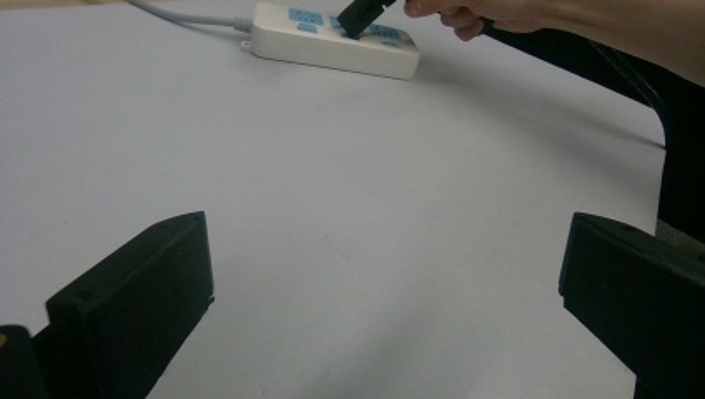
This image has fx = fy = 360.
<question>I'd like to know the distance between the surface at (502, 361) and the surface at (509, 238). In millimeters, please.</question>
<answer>88 millimeters</answer>
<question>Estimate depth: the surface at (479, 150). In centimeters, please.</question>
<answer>30.9 centimeters</answer>
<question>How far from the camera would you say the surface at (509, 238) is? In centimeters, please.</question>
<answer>23.8 centimeters</answer>
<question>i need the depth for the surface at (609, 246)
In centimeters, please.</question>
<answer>7.6 centimeters</answer>
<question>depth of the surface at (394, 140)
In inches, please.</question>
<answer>11.4 inches</answer>
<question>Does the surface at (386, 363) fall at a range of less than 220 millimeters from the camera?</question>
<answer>yes</answer>
